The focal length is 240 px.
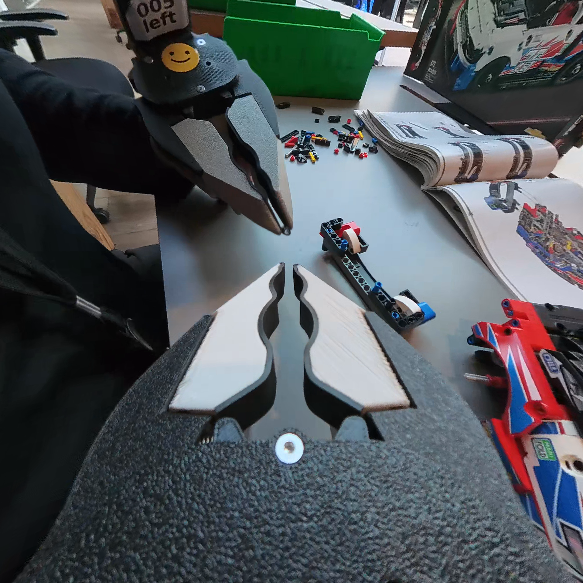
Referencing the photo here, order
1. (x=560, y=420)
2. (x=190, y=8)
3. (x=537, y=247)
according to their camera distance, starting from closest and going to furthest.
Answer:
(x=560, y=420) < (x=537, y=247) < (x=190, y=8)

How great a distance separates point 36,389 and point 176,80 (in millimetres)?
208

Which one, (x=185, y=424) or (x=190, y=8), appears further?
(x=190, y=8)

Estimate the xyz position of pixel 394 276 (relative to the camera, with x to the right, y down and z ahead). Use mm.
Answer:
(101, -15, 241)

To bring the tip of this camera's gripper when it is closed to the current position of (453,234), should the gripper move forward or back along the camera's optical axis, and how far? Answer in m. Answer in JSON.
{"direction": "forward", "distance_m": 0.135}

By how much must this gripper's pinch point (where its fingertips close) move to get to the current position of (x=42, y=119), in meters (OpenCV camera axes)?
(-0.232, -0.147, 0.075)

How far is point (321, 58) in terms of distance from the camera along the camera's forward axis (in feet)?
1.482

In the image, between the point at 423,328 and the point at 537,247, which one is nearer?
the point at 423,328

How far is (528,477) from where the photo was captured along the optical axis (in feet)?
0.429

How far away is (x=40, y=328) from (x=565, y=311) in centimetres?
32.9

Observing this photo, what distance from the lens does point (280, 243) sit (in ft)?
0.831

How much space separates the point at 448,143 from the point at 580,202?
175mm

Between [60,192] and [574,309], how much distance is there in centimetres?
115.2

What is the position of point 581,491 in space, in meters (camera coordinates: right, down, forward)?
(0.135, 0.093, 0.114)

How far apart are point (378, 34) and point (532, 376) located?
610 millimetres

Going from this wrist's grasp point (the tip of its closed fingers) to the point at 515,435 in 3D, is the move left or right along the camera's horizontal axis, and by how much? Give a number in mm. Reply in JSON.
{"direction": "right", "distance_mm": 128}

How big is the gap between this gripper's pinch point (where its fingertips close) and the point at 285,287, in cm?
7.0

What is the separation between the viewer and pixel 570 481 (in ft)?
0.385

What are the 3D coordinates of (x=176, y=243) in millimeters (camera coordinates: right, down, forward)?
(-113, -47, 241)

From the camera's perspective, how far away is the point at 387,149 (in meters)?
0.391

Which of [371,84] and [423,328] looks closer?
[423,328]

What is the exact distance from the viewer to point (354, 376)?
72mm

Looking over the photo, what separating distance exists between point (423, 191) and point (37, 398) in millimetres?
423

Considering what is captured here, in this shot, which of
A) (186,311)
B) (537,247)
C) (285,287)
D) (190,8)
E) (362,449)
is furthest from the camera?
(190,8)

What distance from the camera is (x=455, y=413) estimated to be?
2.46 inches

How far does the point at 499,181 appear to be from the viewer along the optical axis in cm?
31.8

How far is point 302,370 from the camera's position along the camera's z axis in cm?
17.9
